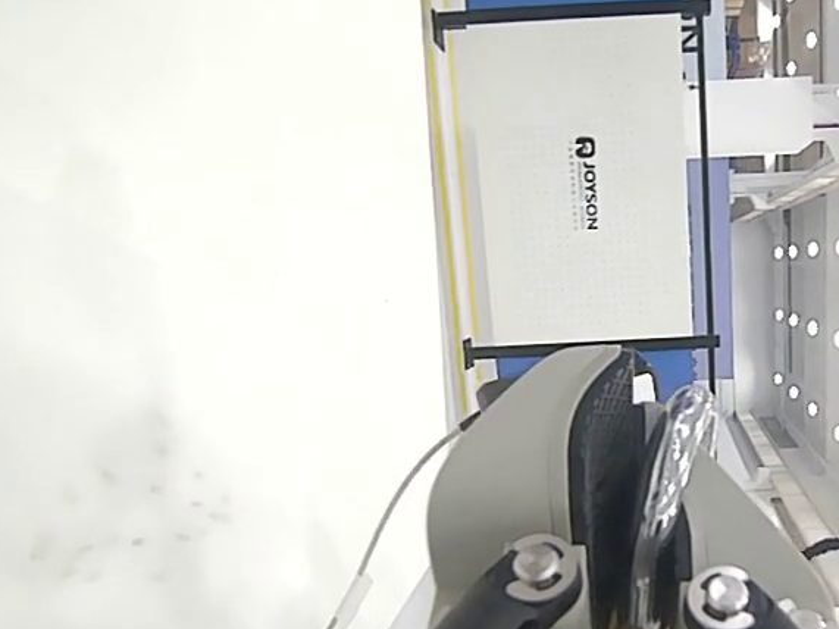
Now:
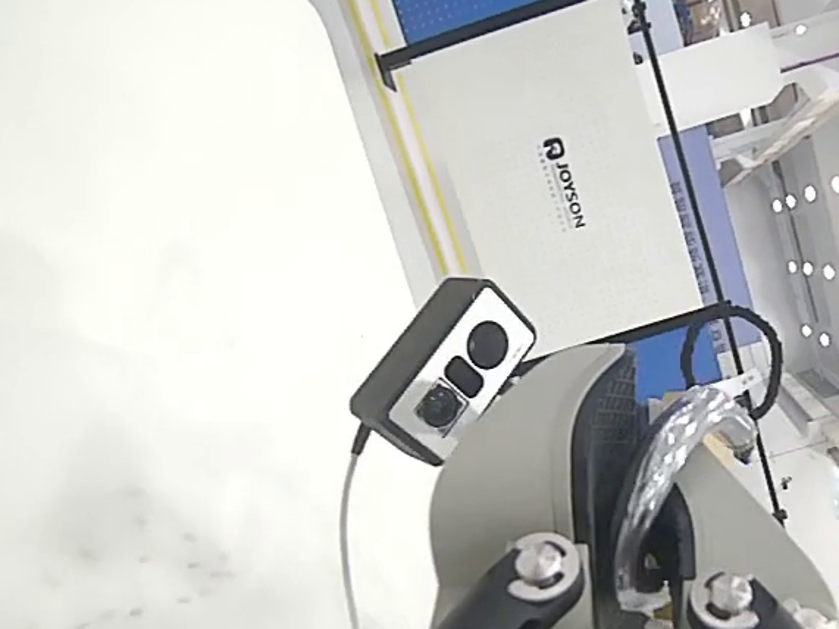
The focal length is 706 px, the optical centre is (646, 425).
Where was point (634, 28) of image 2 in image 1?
[686, 49]
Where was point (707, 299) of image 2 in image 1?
[697, 326]
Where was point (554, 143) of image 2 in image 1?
[586, 142]
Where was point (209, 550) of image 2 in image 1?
[213, 490]
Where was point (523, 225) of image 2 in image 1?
[535, 213]
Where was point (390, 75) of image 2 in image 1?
[441, 34]
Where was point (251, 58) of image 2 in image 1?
[350, 5]
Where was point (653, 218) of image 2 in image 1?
[663, 237]
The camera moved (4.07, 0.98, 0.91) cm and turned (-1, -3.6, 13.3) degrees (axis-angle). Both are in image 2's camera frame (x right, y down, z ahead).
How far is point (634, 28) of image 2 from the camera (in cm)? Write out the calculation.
In image 1: (686, 49)
Lens distortion: small
Corrected for the turn = (686, 49) rotated by (1, 3.6, -13.3) degrees = (641, 28)
Shift in x = 641 − 634 = 7 px, too small to triangulate
Estimated depth ≈ 308.5 cm
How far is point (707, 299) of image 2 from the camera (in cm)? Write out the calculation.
In image 1: (697, 326)
Lens distortion: small
Corrected for the turn = (697, 326) rotated by (1, 3.6, -13.3) degrees = (716, 299)
Shift in x = 716 − 707 = 9 px, too small to triangulate
Estimated depth ≈ 343.3 cm
